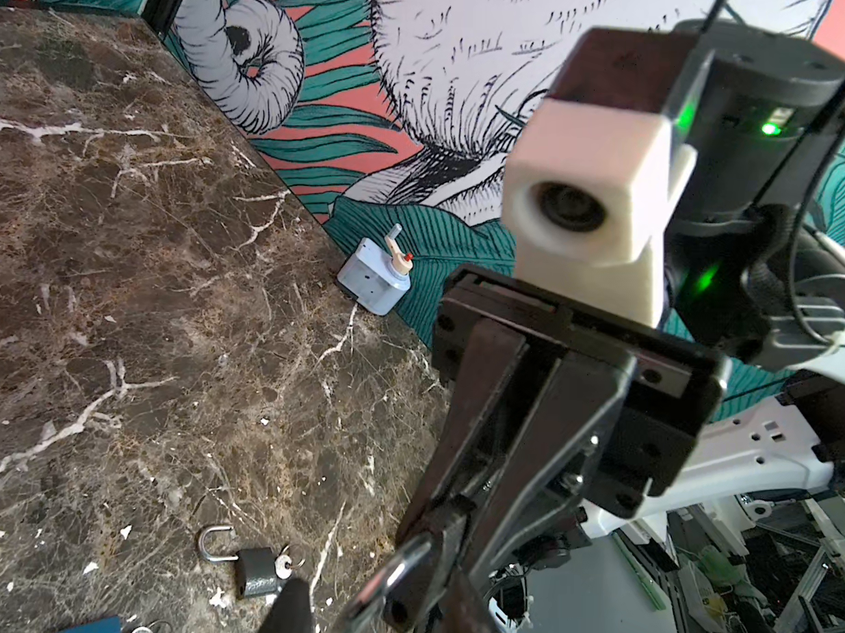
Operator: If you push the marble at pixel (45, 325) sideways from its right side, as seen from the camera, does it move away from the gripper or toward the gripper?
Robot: away from the gripper
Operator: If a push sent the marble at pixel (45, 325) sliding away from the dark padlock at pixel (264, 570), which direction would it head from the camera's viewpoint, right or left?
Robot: left
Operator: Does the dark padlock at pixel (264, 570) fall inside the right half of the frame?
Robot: no
